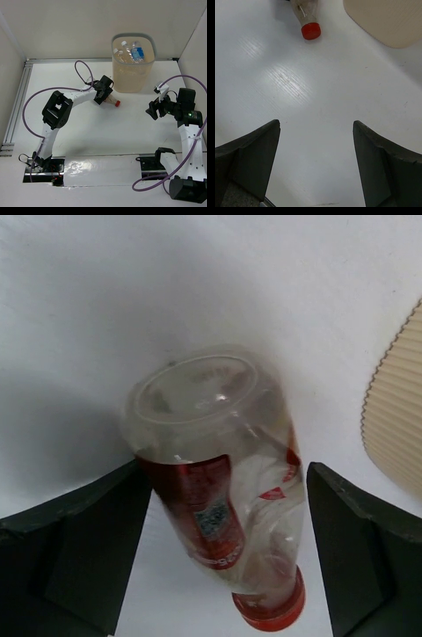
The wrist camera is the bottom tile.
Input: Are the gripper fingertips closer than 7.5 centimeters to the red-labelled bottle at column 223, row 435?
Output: Yes.
